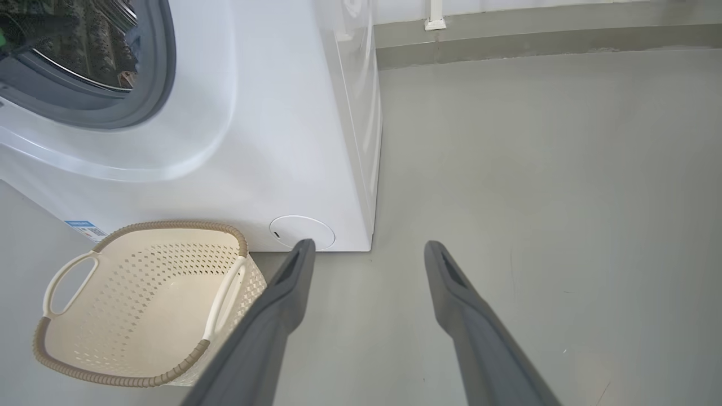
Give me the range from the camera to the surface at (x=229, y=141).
It's about 308 millimeters away.
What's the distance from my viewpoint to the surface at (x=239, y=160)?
The depth is 328 millimeters.
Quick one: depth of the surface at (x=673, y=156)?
Close to 517 millimeters.
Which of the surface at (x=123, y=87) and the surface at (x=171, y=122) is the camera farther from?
My answer is the surface at (x=123, y=87).
